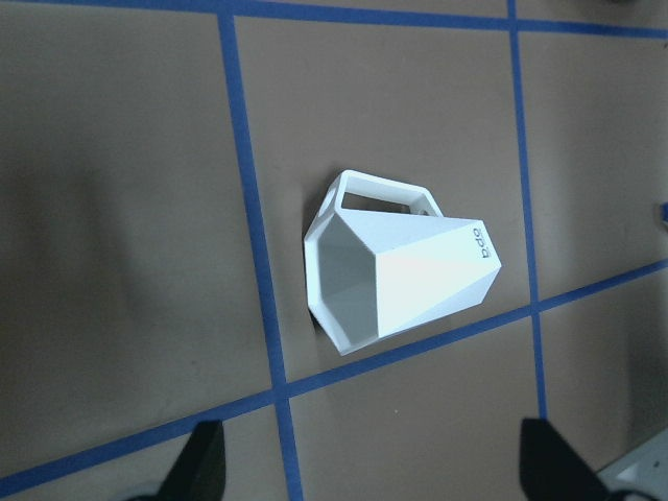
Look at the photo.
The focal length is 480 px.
Operator: Find the distance between pixel column 434, row 354 and the camera. Use centimeters.
Robot: Pixel column 434, row 354 sits about 37 cm away.
Operator: Give the 3D distance separating pixel column 306, row 329 and pixel column 648, row 218. Use centimeters.
Robot: Somewhere around 40 cm.
Operator: So how far away from us is pixel column 648, row 218 in this picture in centimeters?
Robot: Around 50 cm.
Operator: Less than 20 cm from the camera: is that where pixel column 211, row 331 is? (Y/N)
Robot: N
